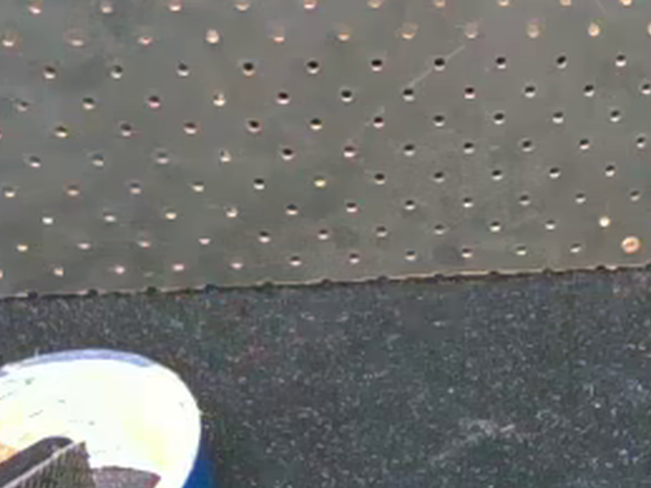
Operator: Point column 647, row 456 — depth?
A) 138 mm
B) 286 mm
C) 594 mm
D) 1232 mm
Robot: B
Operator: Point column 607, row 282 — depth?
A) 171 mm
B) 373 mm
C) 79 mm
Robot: B
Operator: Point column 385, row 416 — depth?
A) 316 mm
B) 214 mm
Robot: A
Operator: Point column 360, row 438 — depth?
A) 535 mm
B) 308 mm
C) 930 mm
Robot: B
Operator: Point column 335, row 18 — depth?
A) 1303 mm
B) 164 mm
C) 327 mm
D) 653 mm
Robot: C
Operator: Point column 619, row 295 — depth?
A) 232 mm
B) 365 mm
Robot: B
